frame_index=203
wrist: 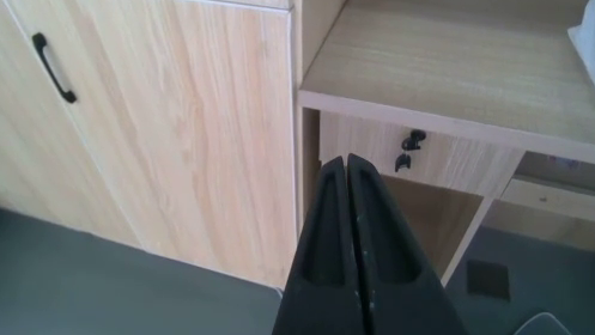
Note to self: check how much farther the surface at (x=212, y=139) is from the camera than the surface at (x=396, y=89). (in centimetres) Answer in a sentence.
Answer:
Compared with the surface at (x=396, y=89), the surface at (x=212, y=139) is farther from the lens by 10.4 cm.
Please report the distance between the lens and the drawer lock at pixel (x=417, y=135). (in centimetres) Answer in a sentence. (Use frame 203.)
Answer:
Looking through the camera, the drawer lock at pixel (x=417, y=135) is about 52.7 cm away.
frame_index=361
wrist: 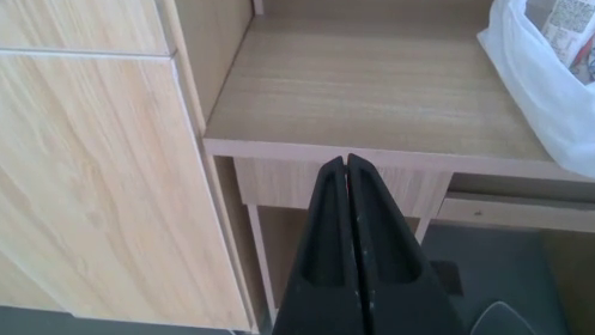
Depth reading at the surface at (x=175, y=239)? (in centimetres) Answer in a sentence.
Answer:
Measured from the camera, the surface at (x=175, y=239) is 61.7 cm away.
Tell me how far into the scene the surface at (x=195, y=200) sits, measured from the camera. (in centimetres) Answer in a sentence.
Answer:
The surface at (x=195, y=200) sits 54.1 cm from the camera.
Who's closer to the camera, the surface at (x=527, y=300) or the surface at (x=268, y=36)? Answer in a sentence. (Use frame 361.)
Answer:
The nearer to the camera, of the surface at (x=527, y=300) and the surface at (x=268, y=36), is the surface at (x=268, y=36).
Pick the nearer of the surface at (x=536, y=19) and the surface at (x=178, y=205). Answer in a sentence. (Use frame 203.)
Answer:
Comparing how far the surface at (x=536, y=19) and the surface at (x=178, y=205) are from the camera, the nearer is the surface at (x=536, y=19).
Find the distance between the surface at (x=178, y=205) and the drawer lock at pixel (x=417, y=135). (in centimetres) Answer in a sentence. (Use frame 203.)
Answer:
A straight line from the surface at (x=178, y=205) to the drawer lock at pixel (x=417, y=135) would be 49.1 cm long.
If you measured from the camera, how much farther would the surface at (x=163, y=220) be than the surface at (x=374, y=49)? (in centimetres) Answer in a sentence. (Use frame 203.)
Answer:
The depth offset of the surface at (x=163, y=220) relative to the surface at (x=374, y=49) is 26.7 cm.
